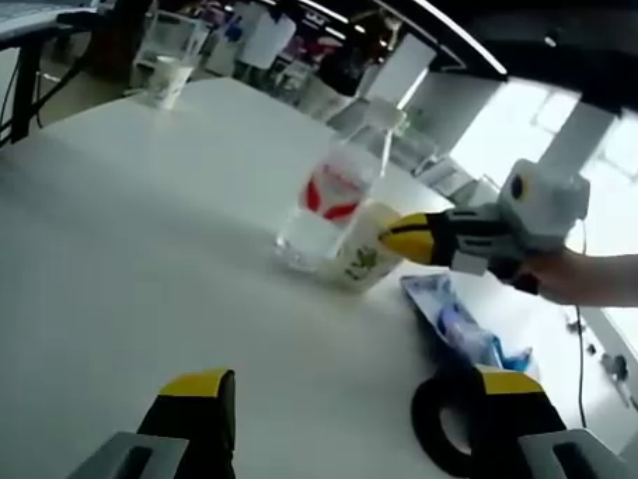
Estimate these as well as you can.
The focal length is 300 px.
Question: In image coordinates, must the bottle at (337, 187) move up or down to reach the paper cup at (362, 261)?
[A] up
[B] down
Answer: B

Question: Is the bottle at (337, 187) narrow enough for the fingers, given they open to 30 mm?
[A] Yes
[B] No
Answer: B

